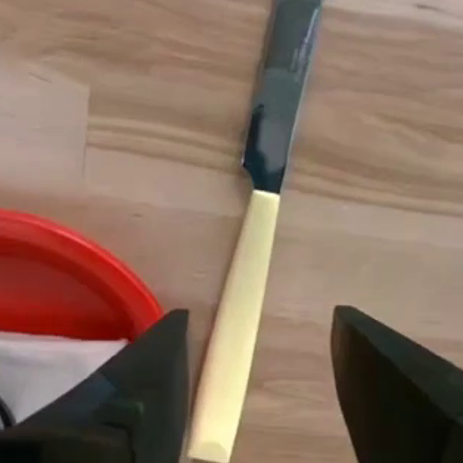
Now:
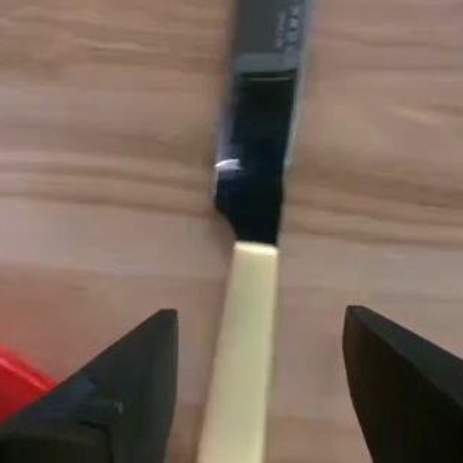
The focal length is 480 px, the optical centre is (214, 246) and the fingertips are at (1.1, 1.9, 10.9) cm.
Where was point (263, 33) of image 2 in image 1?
[283, 59]
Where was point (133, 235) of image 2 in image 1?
[182, 181]
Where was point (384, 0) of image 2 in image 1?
[357, 48]
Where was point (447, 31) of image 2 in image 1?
[391, 71]
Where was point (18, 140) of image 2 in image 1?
[113, 111]
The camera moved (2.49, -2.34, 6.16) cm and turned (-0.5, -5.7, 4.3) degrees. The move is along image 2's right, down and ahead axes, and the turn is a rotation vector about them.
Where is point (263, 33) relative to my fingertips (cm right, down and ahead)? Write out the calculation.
In image 1: (283, 59)
Lens distortion: small
With the camera's turn undone = (283, 59) rotated by (0.5, 5.7, -4.3) degrees = (318, 44)
Shift in x = 318 - 263 = 55 px
Pixels from centre = 318 - 214 = 104 px
Depth = (focal length * move right - pixels from centre * move ahead) / shift = (480 * 2.49 - 104 * 6.16) / 55 = (1195.2 - 640.64) / 55 = 554.56 / 55 = 10.1 cm
Right of the camera = (x - centre x) * depth / focal length = (263 - 214) * 10.1 / 480 = 1.0 cm
Down from the camera = (y - centre y) * depth / focal length = (33 - 246) * 10.1 / 480 = -4.5 cm
From the fingertips = (right, down, depth) - fingertips = (1.0, -4.5, 10.1) - (1.1, 1.9, 10.9) = (-0.1, -6.4, -0.8) cm
Would closing now pinch that exact spot? no
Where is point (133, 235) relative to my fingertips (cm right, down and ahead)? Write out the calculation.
In image 1: (182, 181)
Lens distortion: small
With the camera's turn undone = (182, 181) rotated by (0.5, 5.7, -4.3) degrees = (225, 178)
Shift in x = 225 - 133 = 92 px
Pixels from centre = 225 - 214 = 11 px
Depth = (focal length * move right - pixels from centre * move ahead) / shift = (480 * 2.49 - 11 * 6.16) / 92 = (1195.2 - 67.76) / 92 = 1127.44 / 92 = 12.3 cm
Right of the camera = (x - centre x) * depth / focal length = (133 - 214) * 12.3 / 480 = -2.1 cm
Down from the camera = (y - centre y) * depth / focal length = (235 - 246) * 12.3 / 480 = -0.3 cm
From the fingertips = (right, down, depth) - fingertips = (-2.1, -0.3, 12.3) - (1.1, 1.9, 10.9) = (-3.2, -2.2, 1.4) cm
Would closing now pinch that exact spot? no
